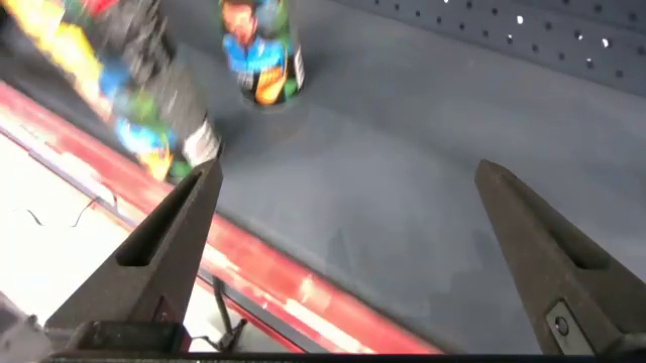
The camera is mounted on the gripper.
Operator: The spot at column 213, row 123 vs the spot at column 30, row 197, which is nearer the lens?
Robot: the spot at column 213, row 123
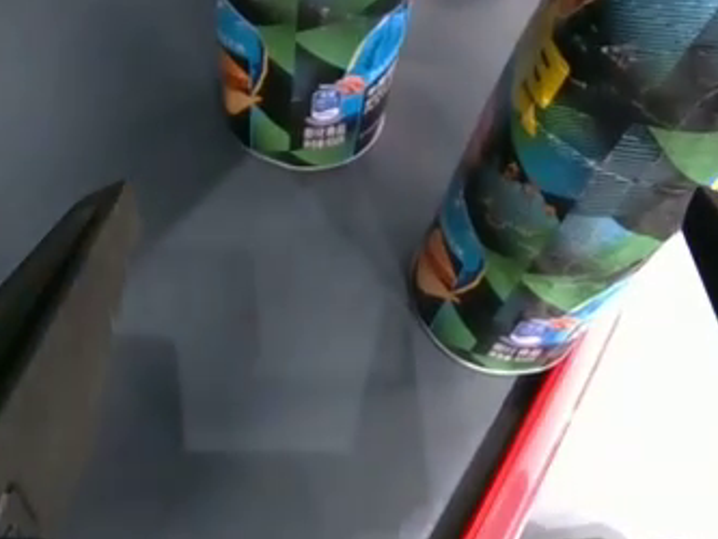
Operator: The spot at column 348, row 475 vs the spot at column 522, row 164, which is nearer the lens?
Robot: the spot at column 522, row 164
